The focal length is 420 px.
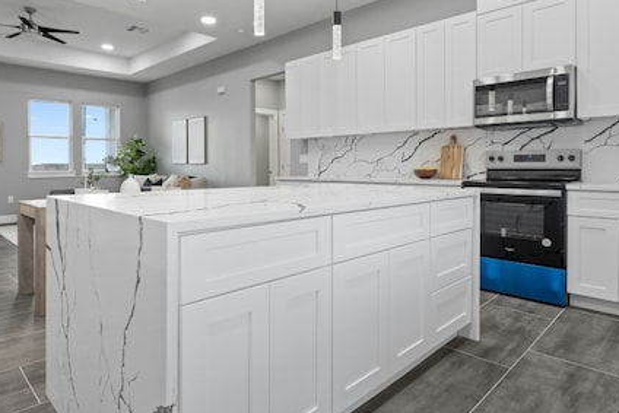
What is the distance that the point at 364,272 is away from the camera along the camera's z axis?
1657 mm

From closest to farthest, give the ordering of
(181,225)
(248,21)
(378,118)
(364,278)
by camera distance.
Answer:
(181,225) < (364,278) < (378,118) < (248,21)

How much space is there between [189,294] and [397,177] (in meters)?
3.73

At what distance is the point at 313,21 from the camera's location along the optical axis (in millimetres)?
5067

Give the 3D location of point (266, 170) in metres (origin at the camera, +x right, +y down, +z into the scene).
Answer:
(-0.84, -0.73, 7.96)

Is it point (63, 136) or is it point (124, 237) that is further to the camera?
point (63, 136)

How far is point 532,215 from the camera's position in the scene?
10.2ft

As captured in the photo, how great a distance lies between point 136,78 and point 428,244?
26.0ft

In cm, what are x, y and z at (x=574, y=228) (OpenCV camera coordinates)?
(185, 14, 297)

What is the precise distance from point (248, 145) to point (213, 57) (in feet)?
5.86

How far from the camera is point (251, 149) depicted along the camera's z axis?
20.7ft

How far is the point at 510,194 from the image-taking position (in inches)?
127

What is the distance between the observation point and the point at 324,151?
5309mm

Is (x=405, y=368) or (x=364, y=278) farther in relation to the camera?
(x=405, y=368)

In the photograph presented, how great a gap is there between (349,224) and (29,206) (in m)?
2.78

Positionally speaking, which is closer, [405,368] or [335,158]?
[405,368]

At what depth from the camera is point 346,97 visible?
4.54 metres

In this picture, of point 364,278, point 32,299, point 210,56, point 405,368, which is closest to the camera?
point 364,278

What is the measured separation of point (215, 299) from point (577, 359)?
207 centimetres

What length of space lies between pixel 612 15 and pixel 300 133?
3227mm

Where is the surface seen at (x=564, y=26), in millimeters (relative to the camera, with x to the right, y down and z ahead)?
(1873, -1330, 2993)

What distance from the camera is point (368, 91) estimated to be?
14.2 ft

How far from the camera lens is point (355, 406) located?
5.74 feet
